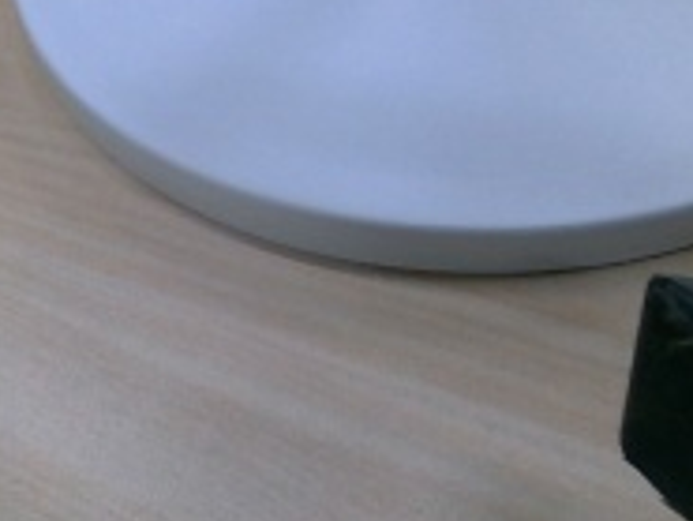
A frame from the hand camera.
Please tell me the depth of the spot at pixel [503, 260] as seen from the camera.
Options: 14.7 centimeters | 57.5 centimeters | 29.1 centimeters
14.7 centimeters

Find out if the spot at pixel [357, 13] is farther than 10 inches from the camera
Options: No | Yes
No

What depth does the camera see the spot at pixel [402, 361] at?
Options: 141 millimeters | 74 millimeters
141 millimeters

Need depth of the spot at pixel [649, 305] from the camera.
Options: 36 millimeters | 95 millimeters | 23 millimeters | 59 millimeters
95 millimeters

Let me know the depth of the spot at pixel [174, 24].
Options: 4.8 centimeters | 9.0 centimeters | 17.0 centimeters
17.0 centimeters

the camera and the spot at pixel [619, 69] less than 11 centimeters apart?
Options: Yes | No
No

